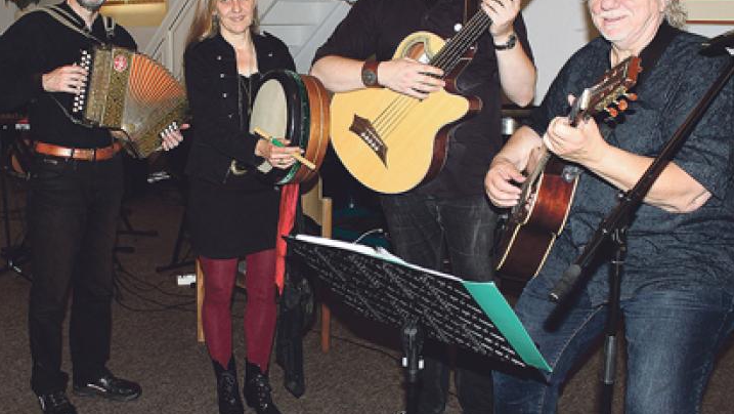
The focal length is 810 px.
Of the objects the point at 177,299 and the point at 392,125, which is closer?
the point at 392,125

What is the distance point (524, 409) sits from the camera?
2.28 meters

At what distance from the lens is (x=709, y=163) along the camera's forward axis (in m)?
1.93

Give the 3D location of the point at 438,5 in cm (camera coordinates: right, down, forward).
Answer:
(25, -70, 282)

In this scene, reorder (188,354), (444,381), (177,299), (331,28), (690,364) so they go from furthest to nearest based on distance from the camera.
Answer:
(331,28), (177,299), (188,354), (444,381), (690,364)

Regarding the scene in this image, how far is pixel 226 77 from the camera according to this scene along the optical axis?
306 centimetres

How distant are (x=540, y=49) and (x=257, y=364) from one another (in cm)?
340

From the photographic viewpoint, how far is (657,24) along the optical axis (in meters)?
2.05

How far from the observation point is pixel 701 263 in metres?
2.00

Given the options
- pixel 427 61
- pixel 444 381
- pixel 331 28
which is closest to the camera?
pixel 427 61

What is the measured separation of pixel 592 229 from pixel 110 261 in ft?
6.74

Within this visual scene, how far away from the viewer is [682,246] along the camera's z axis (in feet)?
6.65

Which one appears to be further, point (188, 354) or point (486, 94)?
point (188, 354)

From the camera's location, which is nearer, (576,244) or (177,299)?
(576,244)

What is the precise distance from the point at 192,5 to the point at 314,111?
4.44 m

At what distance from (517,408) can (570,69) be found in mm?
965

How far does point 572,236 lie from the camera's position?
2202 millimetres

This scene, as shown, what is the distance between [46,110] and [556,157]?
1944 mm

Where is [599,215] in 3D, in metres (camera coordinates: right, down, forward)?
(0.60, 0.02, 2.15)

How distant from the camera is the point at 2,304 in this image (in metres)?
4.70

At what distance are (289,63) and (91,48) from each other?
0.77 m

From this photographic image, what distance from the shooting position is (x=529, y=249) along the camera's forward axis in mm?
2339

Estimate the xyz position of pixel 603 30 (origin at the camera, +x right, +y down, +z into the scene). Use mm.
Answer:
(592, -444, 2060)
